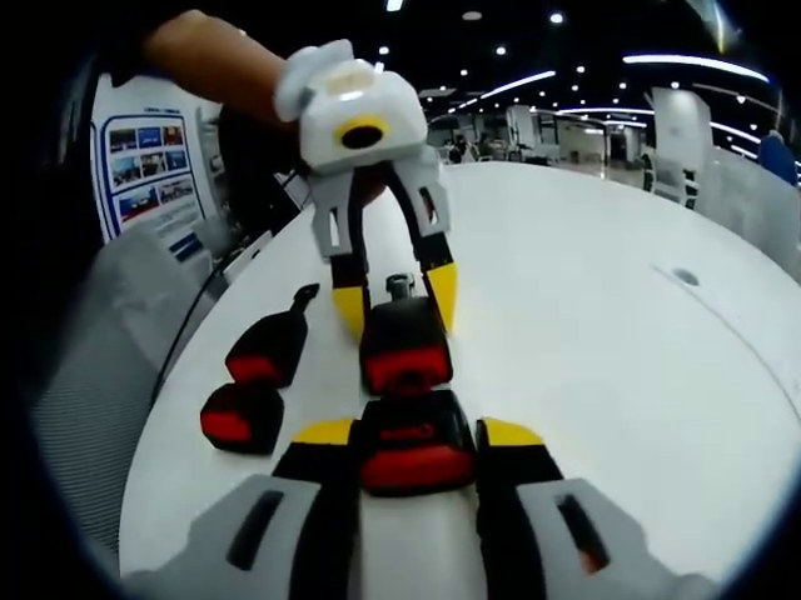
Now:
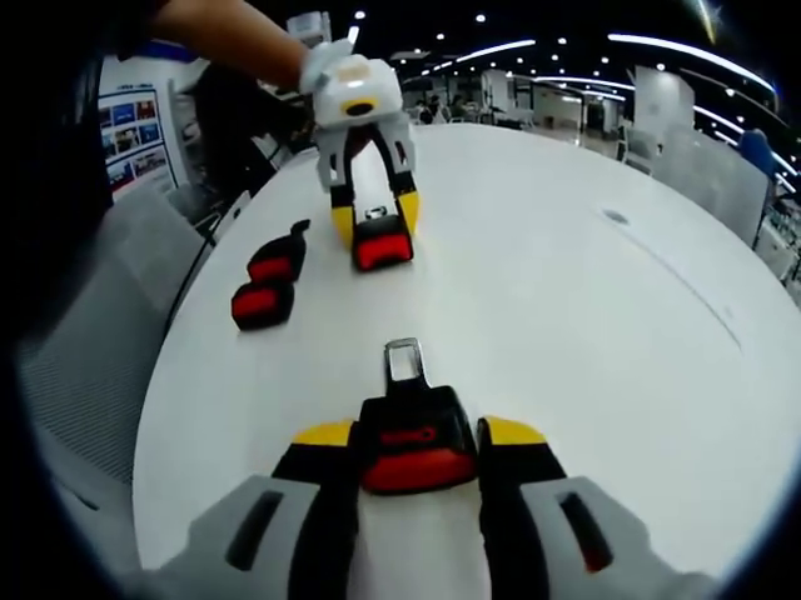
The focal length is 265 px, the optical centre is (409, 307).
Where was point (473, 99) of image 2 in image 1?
[500, 136]
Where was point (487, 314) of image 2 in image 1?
hidden
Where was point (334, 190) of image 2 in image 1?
[336, 261]
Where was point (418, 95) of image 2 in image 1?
[446, 134]
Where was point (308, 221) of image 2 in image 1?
[317, 287]
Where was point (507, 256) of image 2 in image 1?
[576, 362]
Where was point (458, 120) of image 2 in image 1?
[487, 159]
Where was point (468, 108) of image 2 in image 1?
[496, 145]
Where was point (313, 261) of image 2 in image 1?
[314, 350]
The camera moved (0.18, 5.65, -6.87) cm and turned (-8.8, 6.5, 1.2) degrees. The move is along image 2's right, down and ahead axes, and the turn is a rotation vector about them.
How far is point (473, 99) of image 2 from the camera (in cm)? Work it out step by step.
Match in image 1: (500, 136)
Lens distortion: too large to triangulate
Depth by eye ~ 445.9 cm
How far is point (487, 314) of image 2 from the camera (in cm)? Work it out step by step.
Match in image 1: hidden, so can't triangulate
Depth by eye ~ 18.0 cm
